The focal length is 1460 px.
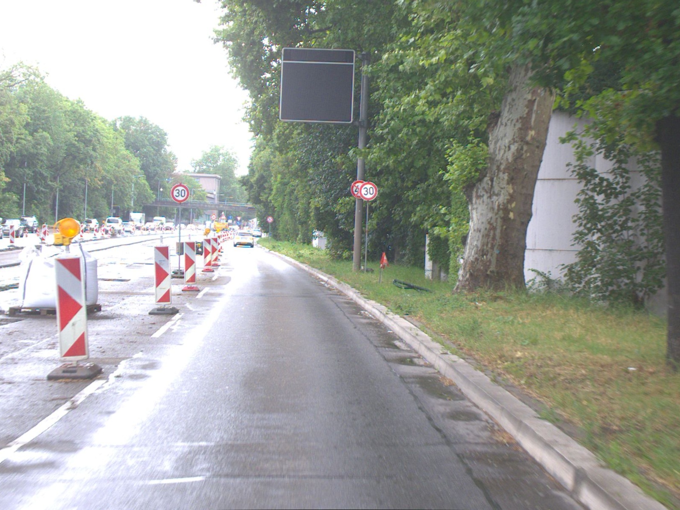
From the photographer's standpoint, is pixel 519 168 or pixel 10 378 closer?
pixel 10 378

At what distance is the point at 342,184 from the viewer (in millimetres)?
56357

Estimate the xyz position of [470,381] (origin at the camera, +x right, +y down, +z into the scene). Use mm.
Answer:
(1279, 1231, 14312)

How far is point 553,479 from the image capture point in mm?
9014

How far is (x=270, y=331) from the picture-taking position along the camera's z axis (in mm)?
21562

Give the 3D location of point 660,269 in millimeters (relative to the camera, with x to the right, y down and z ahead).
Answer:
(5752, 257, 26166)

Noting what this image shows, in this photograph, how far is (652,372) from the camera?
45.3ft

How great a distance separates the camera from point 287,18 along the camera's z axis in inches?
1918

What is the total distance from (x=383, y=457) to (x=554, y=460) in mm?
1202

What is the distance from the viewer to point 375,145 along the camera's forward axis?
47.6m

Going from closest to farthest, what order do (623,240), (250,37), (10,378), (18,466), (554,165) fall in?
(18,466), (10,378), (623,240), (554,165), (250,37)

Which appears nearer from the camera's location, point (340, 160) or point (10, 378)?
point (10, 378)

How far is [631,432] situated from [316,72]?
38276 millimetres

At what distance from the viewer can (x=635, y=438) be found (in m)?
9.43

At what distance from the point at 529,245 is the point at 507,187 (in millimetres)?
1136

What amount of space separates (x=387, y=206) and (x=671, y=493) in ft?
157

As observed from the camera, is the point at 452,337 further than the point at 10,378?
Yes

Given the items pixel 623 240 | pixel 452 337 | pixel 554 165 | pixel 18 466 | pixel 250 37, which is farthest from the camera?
pixel 250 37

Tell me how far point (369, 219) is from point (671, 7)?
148ft

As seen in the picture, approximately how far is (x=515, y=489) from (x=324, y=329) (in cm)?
1347

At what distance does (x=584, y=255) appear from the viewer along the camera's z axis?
30830mm

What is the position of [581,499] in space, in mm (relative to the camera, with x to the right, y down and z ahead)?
(1408, 1414, 8490)

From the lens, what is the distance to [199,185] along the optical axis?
46.1 meters
